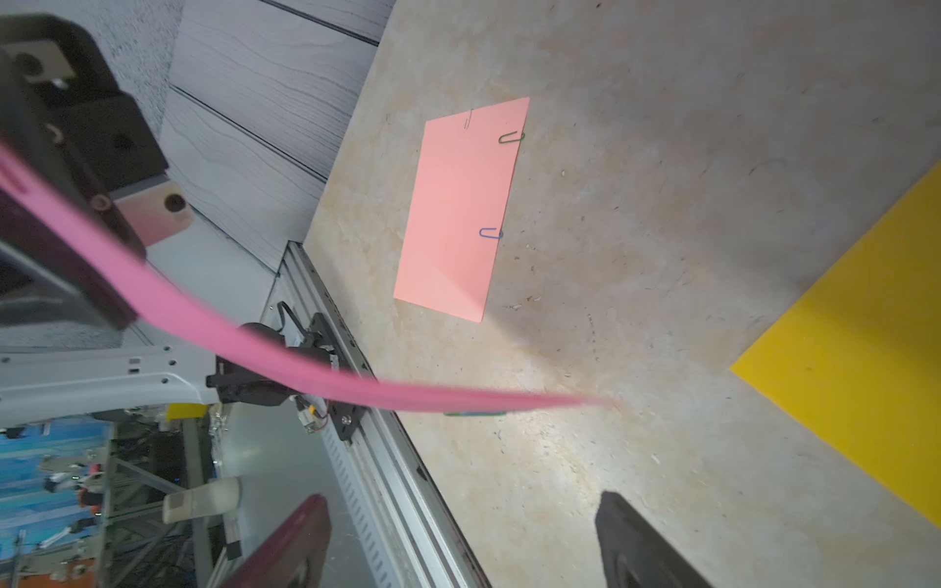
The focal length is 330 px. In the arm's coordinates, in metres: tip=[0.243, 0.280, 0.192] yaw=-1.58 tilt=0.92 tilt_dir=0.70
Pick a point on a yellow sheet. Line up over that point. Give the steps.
Yellow sheet: at (844, 362)
Going straight down, the gripper lands at: (632, 431)
Offset right in the image ≈ 0.102 m
Offset up in the image ≈ 0.042 m
Image right, in the arm's axes = (cos(yaw), sin(yaw)) = (cos(-1.58), sin(-1.58)) = (-0.009, -1.000)
Image up, in the arm's axes = (-sin(yaw), cos(yaw)) = (1.000, -0.009)
Move = offset right × image right + offset up × image up = 0.102 × (-0.009, -1.000) + 0.042 × (1.000, -0.009) = (0.041, -0.102) m
New position = tip + move = (0.243, 0.280) + (0.041, -0.102) = (0.284, 0.178) m
Length of the move = √(0.041² + (-0.102)²) = 0.110 m
Lined up before the move (within 0.02 m)? 0.110 ≥ 0.02, so no
